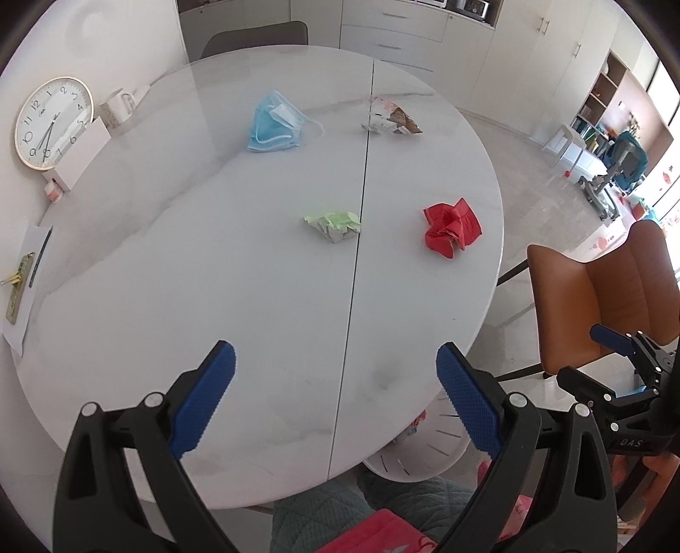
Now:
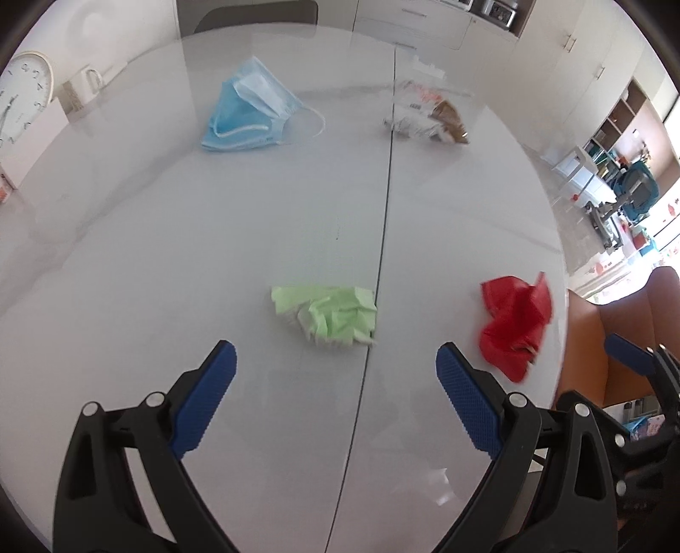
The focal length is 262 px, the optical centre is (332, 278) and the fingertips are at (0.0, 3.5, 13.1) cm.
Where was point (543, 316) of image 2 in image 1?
[459, 218]
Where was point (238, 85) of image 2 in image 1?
[271, 112]
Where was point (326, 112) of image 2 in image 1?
[323, 122]
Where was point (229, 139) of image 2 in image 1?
[267, 144]
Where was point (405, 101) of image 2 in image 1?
[373, 110]
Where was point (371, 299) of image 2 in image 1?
[356, 217]
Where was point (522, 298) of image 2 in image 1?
[447, 212]
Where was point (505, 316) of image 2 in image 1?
[439, 223]
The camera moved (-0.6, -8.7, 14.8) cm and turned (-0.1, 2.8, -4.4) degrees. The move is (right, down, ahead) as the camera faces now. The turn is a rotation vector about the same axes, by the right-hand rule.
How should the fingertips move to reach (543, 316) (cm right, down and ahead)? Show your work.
Same point in image 1: (459, 218)
Lens distortion: too large to triangulate
Depth by eye: about 13.7 cm
Right of the camera: about 14.8 cm
Down from the camera: about 2.7 cm
Offset = (right, down, depth) - fingertips = (14.8, 2.7, 13.7) - (0.0, 3.5, 13.1) = (14.8, -0.8, 0.6) cm
Between the fingers? no
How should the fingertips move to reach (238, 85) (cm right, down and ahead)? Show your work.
Same point in image 1: (271, 112)
Lens distortion: too large to triangulate
Depth by eye: about 17.4 cm
Right of the camera: about -8.4 cm
Down from the camera: about -17.1 cm
Offset = (right, down, depth) - fingertips = (-8.4, -17.1, 17.4) - (0.0, 3.5, 13.1) = (-8.4, -20.6, 4.3) cm
Between the fingers? no
